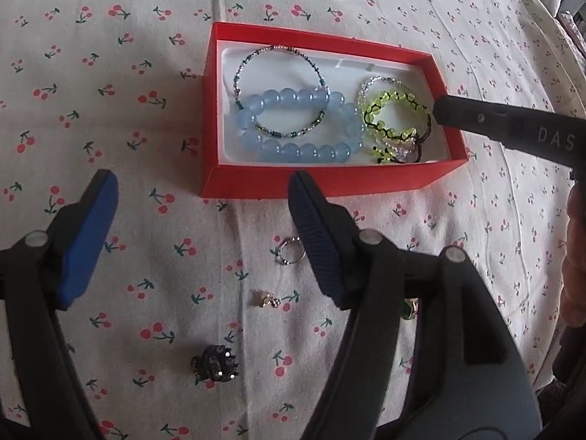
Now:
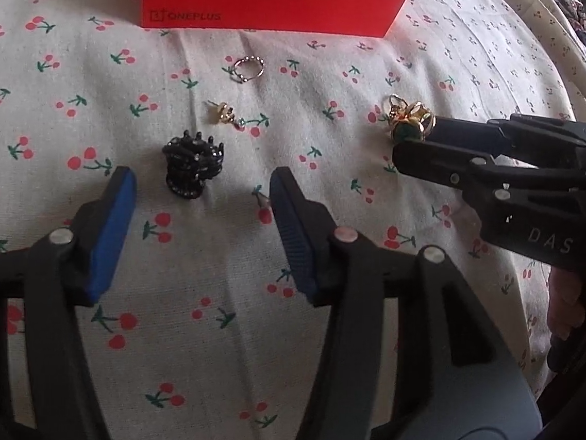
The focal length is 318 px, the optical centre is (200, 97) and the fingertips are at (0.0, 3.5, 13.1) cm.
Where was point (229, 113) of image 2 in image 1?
[269, 299]
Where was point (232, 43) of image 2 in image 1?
[282, 221]
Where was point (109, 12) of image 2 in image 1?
[169, 177]
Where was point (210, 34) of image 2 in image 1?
[264, 211]
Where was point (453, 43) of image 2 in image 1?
[483, 183]
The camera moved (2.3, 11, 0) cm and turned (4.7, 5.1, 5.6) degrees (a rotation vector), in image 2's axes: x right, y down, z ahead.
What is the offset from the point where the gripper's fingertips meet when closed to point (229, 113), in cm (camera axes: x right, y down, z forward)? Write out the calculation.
Match in image 1: (269, 299)
Lens distortion: too large to triangulate
Depth by eye ≈ 13.7 cm
Right of the camera = (x - centre x) × depth / focal length = (229 - 200) × 13.7 / 318 = 1.2 cm
Down from the camera = (y - centre y) × depth / focal length = (113 - 97) × 13.7 / 318 = 0.7 cm
Offset = (right, down, depth) - fingertips = (1.2, 0.7, 13.7) - (0.0, 3.5, 13.1) = (1.2, -2.8, 0.6) cm
Between the fingers? no
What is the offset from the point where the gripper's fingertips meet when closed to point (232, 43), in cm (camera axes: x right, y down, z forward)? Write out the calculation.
Match in image 1: (282, 221)
Lens distortion: noticeable, but triangulation still works here
Without the rotation = (282, 221) rotated by (-4.7, -5.1, -5.6) degrees = (268, 242)
Parallax in y = 242 - 43 = 199 px
Pixels from centre = 242 - 97 = 145 px
Depth = (focal length × move down - pixels from centre × move ahead) / parallax = (318 × 11 - 145 × 0) / 199 = (3498 - 0) / 199 = 3498 / 199 = 17.6 cm
Right of the camera = (x - centre x) × depth / focal length = (232 - 200) × 17.6 / 318 = 1.8 cm
Down from the camera = (y - centre y) × depth / focal length = (43 - 97) × 17.6 / 318 = -3.0 cm
Offset = (right, down, depth) - fingertips = (1.8, -3.0, 17.6) - (0.0, 3.5, 13.1) = (1.8, -6.5, 4.5) cm
Between the fingers? no
